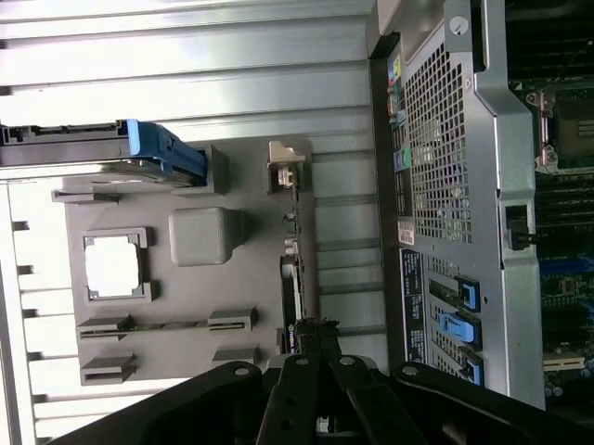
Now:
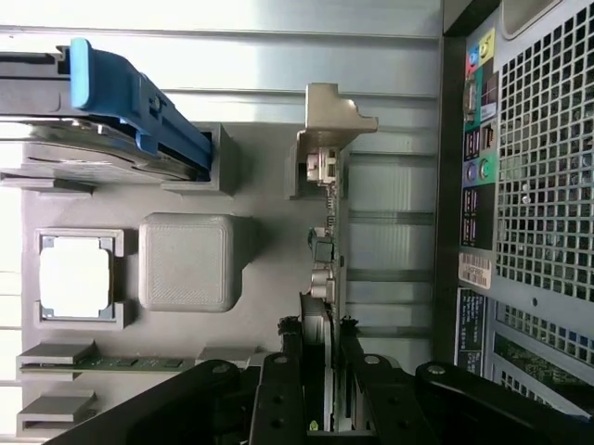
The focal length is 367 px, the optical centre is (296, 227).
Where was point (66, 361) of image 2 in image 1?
[112, 327]
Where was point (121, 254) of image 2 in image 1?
[144, 246]
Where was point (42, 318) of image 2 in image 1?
[90, 299]
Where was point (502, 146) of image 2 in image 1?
[411, 140]
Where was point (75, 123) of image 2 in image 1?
[129, 161]
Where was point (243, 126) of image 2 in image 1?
[228, 142]
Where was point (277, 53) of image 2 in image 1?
[248, 82]
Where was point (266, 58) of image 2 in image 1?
[240, 87]
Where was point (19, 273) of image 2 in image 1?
[67, 268]
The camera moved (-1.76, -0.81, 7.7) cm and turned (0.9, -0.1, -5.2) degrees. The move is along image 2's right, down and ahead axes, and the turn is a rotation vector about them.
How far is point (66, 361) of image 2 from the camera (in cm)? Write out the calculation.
In image 1: (112, 327)
Lens distortion: small
Corrected for the turn = (112, 327) rotated by (-0.9, 0.1, 5.2) degrees = (103, 316)
Disparity in y = 316 - 361 = -45 px
Pixels from centre = 316 - 227 = 89 px
Depth = (focal length × move down - pixels from centre × move ahead) / disparity = (367 × (-0.81) - 89 × 7.7) / (-45) = (-297.27 - 685.3) / (-45) = -982.57 / (-45) = 21.8 cm
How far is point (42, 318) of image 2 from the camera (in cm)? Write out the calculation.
In image 1: (90, 299)
Lens distortion: small
Corrected for the turn = (90, 299) rotated by (-0.9, 0.1, 5.2) degrees = (84, 286)
Disparity in x = 84 - 42 = 42 px
Pixels from centre = 84 - 296 = -212 px
Depth = (focal length × move right - pixels from centre × move ahead) / disparity = (367 × (-1.76) - (-212) × 7.7) / 42 = (-645.92 - (-1632.4)) / 42 = 986.48 / 42 = 23.5 cm
